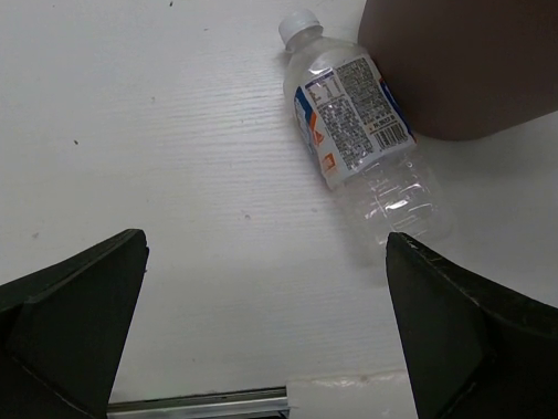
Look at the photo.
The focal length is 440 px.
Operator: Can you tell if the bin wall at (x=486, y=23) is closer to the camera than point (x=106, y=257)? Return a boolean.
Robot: false
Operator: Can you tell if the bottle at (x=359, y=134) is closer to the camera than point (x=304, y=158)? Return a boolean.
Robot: true
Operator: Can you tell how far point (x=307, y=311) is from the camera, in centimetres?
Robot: 34.3 cm from the camera.
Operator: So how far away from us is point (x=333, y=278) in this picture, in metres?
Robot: Around 0.345 m.
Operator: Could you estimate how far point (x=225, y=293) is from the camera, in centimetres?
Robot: I'd estimate 34.4 cm.
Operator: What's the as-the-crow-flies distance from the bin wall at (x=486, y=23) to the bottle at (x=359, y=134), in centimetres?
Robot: Close to 11.3 cm.
